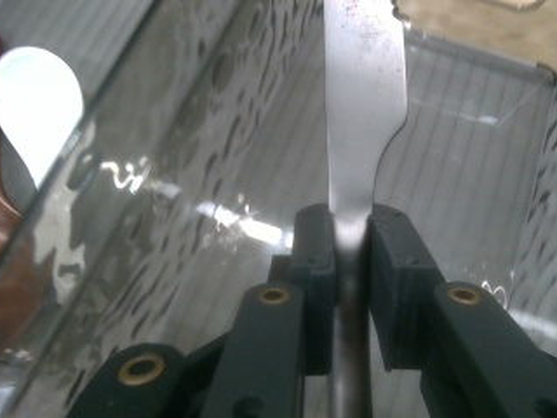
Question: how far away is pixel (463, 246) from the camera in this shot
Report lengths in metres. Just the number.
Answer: 0.18

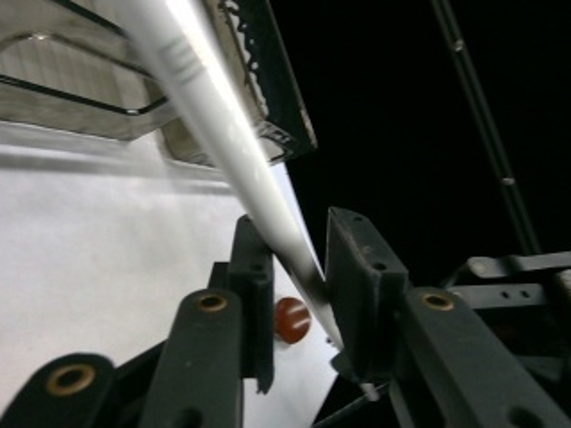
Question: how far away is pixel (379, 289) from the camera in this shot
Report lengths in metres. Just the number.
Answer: 0.08

